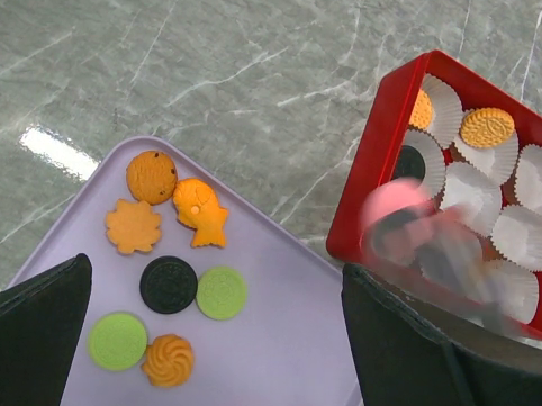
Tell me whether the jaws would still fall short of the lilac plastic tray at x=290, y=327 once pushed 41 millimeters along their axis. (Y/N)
Y.
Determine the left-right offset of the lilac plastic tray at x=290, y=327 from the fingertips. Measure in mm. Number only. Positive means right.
57
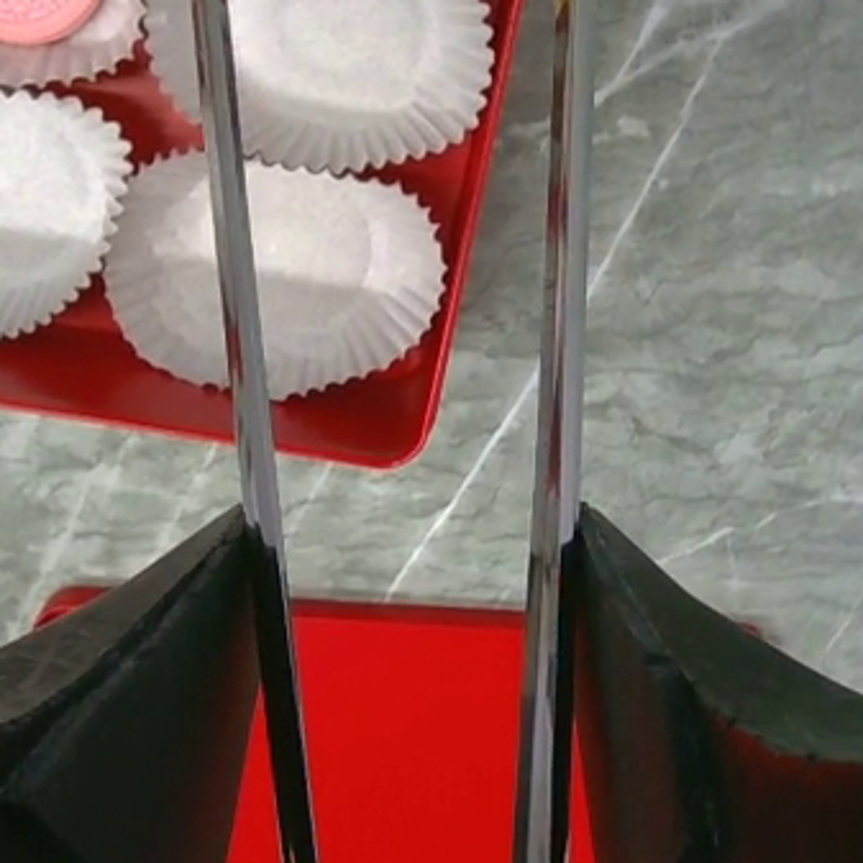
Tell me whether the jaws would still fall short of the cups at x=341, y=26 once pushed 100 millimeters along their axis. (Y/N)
Y.
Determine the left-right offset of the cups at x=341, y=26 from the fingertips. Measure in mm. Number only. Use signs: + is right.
-23
